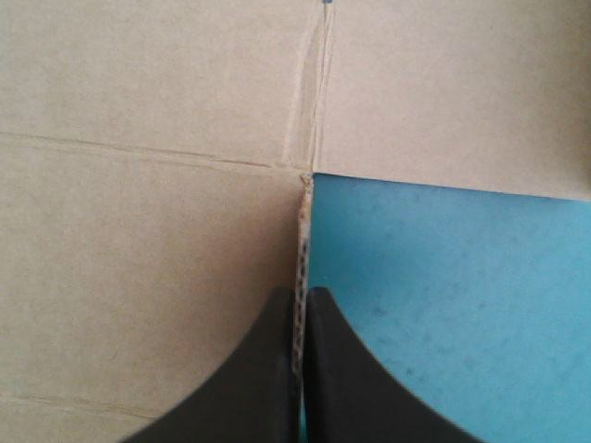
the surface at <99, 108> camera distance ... 178 millimetres.
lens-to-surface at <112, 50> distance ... 175 millimetres.
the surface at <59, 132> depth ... 180 millimetres.
